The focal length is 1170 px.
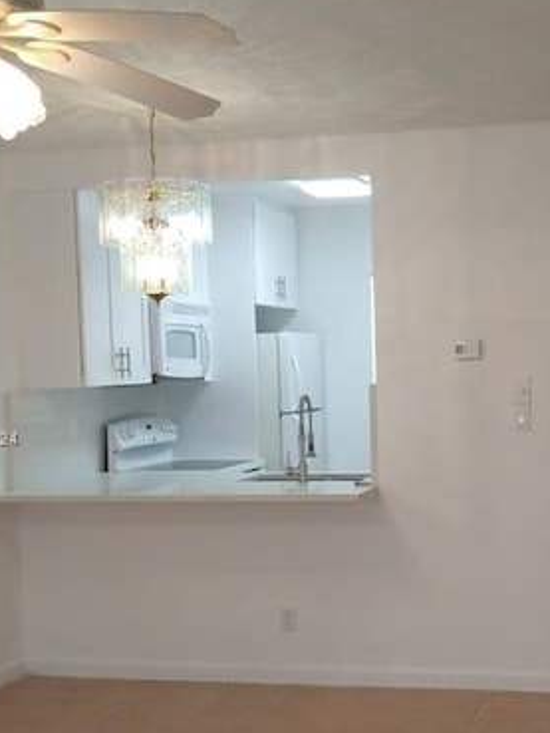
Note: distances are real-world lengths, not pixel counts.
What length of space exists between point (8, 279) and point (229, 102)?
1.60m

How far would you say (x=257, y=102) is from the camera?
444 cm

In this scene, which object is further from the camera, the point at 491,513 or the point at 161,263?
the point at 491,513

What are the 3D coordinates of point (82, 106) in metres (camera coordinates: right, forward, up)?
(-0.70, 4.49, 0.96)

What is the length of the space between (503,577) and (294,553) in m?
0.93

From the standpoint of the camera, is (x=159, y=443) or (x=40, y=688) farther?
(x=159, y=443)

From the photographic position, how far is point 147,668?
17.7 ft

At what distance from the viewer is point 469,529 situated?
4.92 metres

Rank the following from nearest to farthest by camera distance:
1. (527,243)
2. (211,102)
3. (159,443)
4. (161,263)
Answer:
(211,102) → (161,263) → (527,243) → (159,443)

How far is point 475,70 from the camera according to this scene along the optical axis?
13.0ft

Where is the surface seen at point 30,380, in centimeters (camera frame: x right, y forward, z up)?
(-111, 550, -7)

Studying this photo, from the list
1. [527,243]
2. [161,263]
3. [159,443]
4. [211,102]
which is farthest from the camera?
[159,443]

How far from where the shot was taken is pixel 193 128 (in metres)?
4.92

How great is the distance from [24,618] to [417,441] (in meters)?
2.06

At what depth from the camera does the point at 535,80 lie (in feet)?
13.4

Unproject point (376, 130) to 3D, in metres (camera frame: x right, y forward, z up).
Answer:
(0.43, 4.96, 0.99)

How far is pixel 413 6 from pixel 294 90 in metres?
1.02

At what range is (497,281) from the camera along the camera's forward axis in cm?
488

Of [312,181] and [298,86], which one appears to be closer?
[298,86]

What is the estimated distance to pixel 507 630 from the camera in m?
4.87

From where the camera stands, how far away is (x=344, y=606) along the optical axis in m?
5.10

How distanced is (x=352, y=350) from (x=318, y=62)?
12.2 feet

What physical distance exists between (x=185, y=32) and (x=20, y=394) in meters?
3.35
